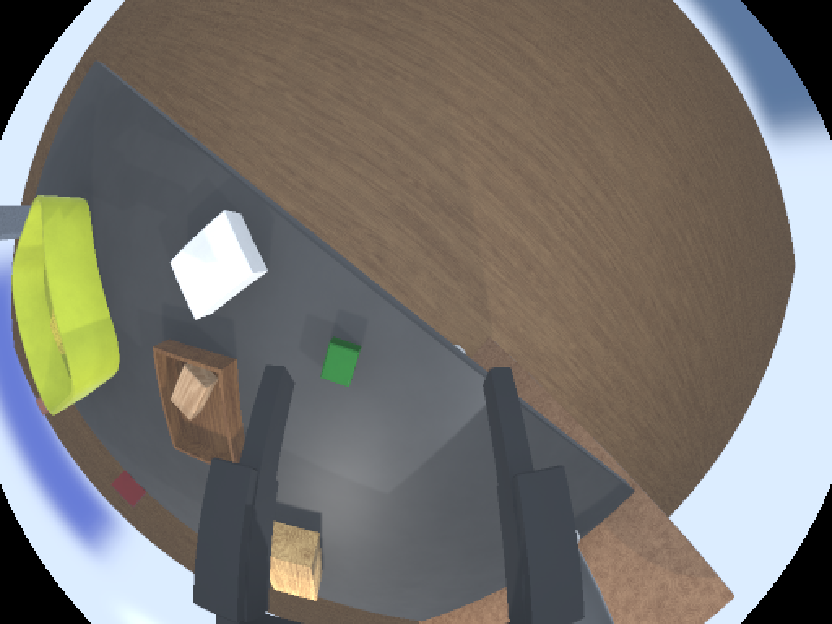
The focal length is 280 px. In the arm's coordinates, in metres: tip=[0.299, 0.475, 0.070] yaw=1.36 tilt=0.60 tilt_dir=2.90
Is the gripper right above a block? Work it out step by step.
Block: at (340, 361)
Going straight down, the gripper lands at: (391, 334)
Gap right in the picture ≈ -0.036 m
Gap up in the picture ≈ -0.016 m
Picture right, in the arm's axes = (cos(yaw), sin(yaw)) = (cos(1.36), sin(1.36)) = (0.209, 0.978)
Picture up, in the arm's axes = (-sin(yaw), cos(yaw)) = (-0.978, 0.209)
Move = gap right * picture right + gap up * picture up = -0.036 * (0.209, 0.978) + (-0.016) * (-0.978, 0.209) = (0.008, -0.039) m
New position = tip + move = (0.299, 0.475) + (0.008, -0.039) = (0.307, 0.436) m
Distance to move = sqrt(0.008^2 + (-0.039)^2) = 0.040 m
Lined up (within 0.02 m)? 0.040 >= 0.02, so no
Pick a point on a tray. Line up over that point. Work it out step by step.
Tray: at (210, 421)
Going straight down, the gripper lands at: (391, 334)
Gap right in the picture ≈ -0.188 m
Gap up in the picture ≈ -0.095 m
Picture right, in the arm's axes = (cos(yaw), sin(yaw)) = (cos(1.36), sin(1.36)) = (0.209, 0.978)
Picture up, in the arm's axes = (-sin(yaw), cos(yaw)) = (-0.978, 0.209)
Move = gap right * picture right + gap up * picture up = -0.188 * (0.209, 0.978) + (-0.095) * (-0.978, 0.209) = (0.054, -0.204) m
New position = tip + move = (0.299, 0.475) + (0.054, -0.204) = (0.353, 0.271) m
Distance to move = sqrt(0.054^2 + (-0.204)^2) = 0.211 m
Lined up before the move (within 0.02 m)? 0.211 >= 0.02, so no
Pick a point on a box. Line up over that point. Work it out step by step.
Box: at (216, 264)
Going straight down, the gripper lands at: (391, 334)
Gap right in the picture ≈ -0.128 m
Gap up in the picture ≈ 0.058 m
Picture right, in the arm's axes = (cos(yaw), sin(yaw)) = (cos(1.36), sin(1.36)) = (0.209, 0.978)
Picture up, in the arm's axes = (-sin(yaw), cos(yaw)) = (-0.978, 0.209)
Move = gap right * picture right + gap up * picture up = -0.128 * (0.209, 0.978) + 0.058 * (-0.978, 0.209) = (-0.083, -0.113) m
New position = tip + move = (0.299, 0.475) + (-0.083, -0.113) = (0.216, 0.362) m
Distance to move = sqrt((-0.083)^2 + (-0.113)^2) = 0.140 m
Lined up before the move (within 0.02 m)? 0.140 >= 0.02, so no
